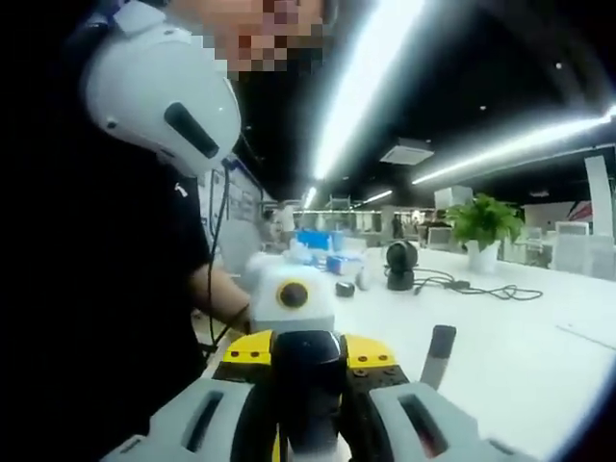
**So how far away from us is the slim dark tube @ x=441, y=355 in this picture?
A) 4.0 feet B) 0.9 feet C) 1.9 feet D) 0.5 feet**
D

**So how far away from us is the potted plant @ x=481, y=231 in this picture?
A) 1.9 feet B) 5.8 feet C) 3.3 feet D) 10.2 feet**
A

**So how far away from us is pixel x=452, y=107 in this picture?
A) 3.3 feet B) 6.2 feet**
B

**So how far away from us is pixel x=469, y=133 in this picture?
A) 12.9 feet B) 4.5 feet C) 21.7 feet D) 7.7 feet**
D

